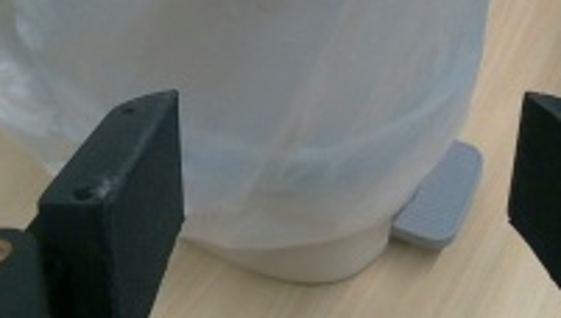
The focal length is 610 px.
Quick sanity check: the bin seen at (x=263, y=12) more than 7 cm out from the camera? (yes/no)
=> Yes.
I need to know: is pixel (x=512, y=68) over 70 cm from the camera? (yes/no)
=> No.
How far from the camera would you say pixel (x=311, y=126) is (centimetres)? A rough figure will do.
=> 21 cm.
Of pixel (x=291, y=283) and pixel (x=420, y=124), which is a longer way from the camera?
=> Pixel (x=291, y=283).
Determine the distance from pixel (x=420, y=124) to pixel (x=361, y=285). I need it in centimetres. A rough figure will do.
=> 13 cm.
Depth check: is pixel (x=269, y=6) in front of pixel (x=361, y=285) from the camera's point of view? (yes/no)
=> Yes.
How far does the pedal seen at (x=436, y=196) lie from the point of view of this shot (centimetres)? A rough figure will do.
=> 33 cm.
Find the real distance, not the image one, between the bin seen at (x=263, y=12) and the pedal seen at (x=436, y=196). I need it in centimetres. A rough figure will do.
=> 19 cm.
